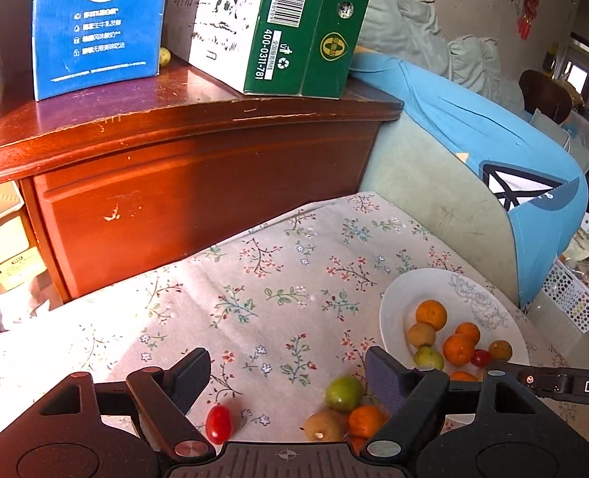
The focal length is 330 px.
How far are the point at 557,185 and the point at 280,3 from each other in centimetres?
36.1

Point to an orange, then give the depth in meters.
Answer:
(365,420), 0.218 meters

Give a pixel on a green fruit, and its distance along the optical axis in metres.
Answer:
[342,392], 0.235 metres

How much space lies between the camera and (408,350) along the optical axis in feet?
0.966

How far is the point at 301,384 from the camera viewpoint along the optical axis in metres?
0.257

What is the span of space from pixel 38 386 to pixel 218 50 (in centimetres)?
35.2

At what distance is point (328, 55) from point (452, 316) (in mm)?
312

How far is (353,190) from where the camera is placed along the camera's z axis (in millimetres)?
520

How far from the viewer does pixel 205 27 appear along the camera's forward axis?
30.6 centimetres

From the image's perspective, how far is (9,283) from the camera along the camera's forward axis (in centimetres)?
32.0

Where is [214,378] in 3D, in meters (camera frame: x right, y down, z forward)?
(-0.066, 0.112, 0.244)

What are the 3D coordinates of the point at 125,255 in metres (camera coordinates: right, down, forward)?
(-0.166, 0.013, 0.294)

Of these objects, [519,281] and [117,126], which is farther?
[519,281]

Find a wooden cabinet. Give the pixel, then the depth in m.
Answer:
(199,181), 0.308 m

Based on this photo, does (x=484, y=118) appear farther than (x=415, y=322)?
Yes

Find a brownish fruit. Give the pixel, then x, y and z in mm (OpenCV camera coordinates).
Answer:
(324, 426), at (22, 136, 211)

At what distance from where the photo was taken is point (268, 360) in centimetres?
26.9

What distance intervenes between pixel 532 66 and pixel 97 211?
2.670m

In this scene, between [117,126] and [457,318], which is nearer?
[117,126]

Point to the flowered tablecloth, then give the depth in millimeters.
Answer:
(244, 286), 328 millimeters

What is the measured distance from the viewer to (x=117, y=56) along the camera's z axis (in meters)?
0.251

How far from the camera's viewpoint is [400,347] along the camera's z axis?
293 millimetres

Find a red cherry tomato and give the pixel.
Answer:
(217,424)
